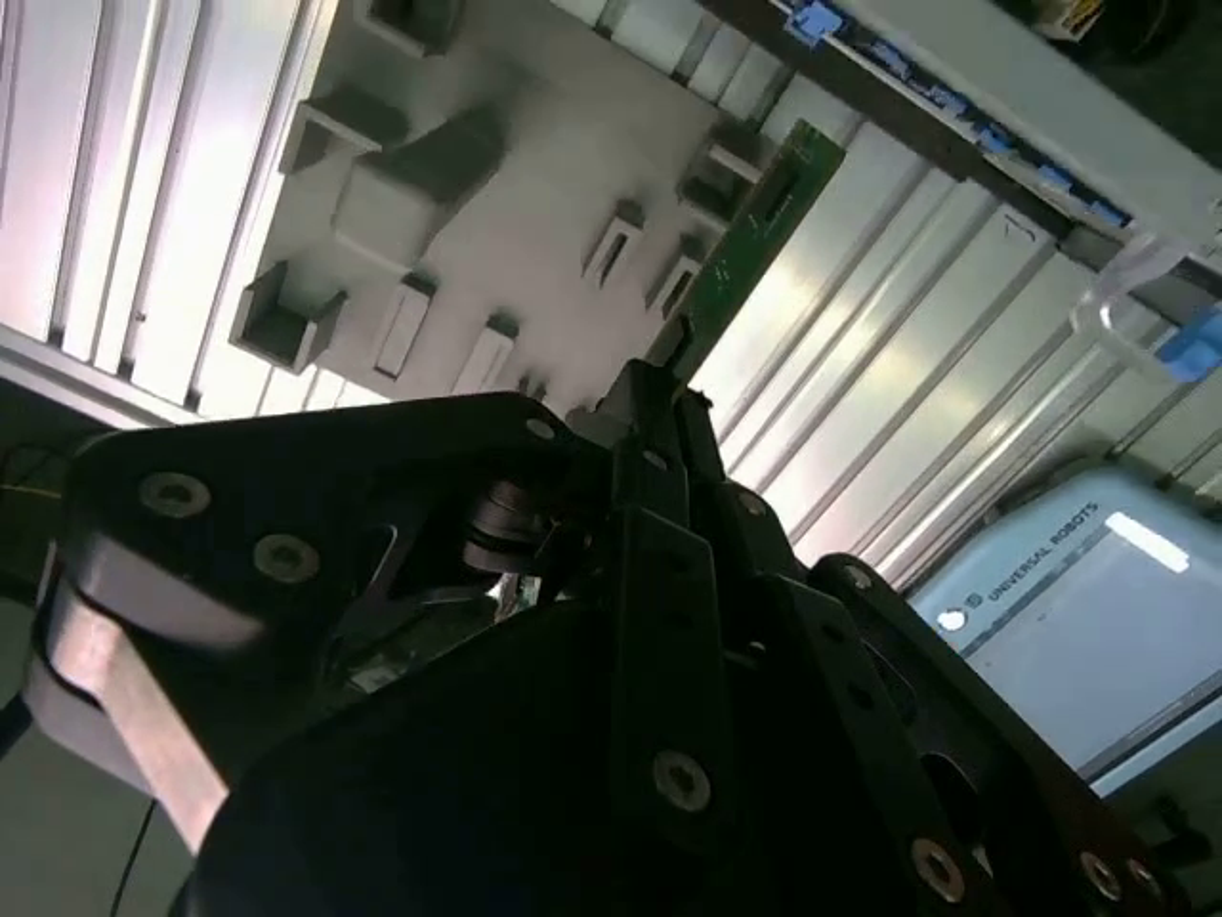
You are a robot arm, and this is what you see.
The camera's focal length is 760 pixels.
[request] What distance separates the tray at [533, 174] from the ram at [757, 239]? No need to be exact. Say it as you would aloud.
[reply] Twenty-two centimetres.
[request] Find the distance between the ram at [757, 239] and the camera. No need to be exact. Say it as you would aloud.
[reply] Sixteen centimetres.
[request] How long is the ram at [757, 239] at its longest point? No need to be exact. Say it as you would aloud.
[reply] Six centimetres.
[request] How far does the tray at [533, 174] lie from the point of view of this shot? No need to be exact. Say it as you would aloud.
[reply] Thirty-six centimetres.
